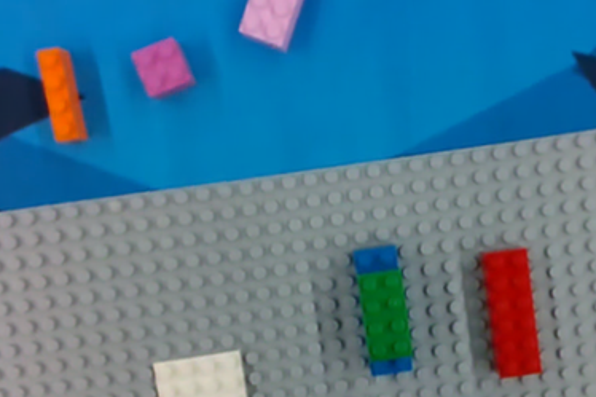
1. Seen in the photo, is the small red Lego block seen at <504, 263> positioned left or right of the green brick seen at <381, 286>?
right
2. Is the small red Lego block seen at <504, 263> narrow enough to go between the gripper's fingers at their full opening of 2.6cm?
yes
